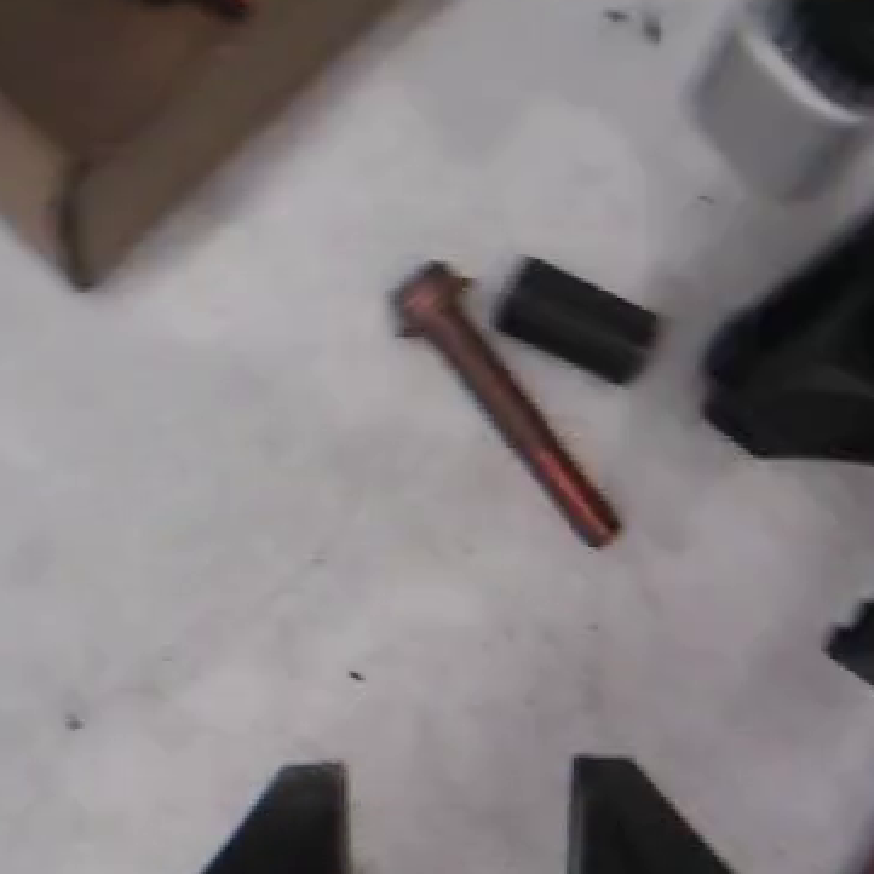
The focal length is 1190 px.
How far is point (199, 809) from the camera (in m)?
0.239
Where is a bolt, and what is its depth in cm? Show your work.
Position in the image: (512, 420)
Edge pixels: (407, 280), (621, 520)
Span in pixels = sqrt((621 - 407)^2 + (520 - 280)^2) = 322 px
True span ≈ 7.3 cm
Distance = focal length * true span / span in pixels = 1190 * 7.3 / 322 = 27.0 cm
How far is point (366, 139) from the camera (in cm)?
27.6
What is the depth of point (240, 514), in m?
0.252
